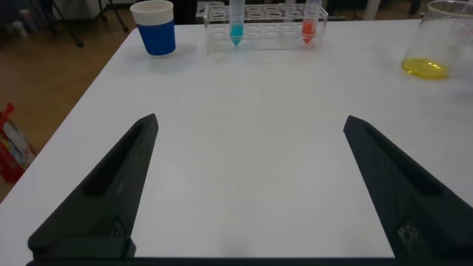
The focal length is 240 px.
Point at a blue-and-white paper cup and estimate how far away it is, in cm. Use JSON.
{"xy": [153, 15], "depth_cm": 41.5}
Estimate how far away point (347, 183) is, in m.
0.264
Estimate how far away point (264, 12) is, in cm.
50.4
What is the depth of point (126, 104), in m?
0.374
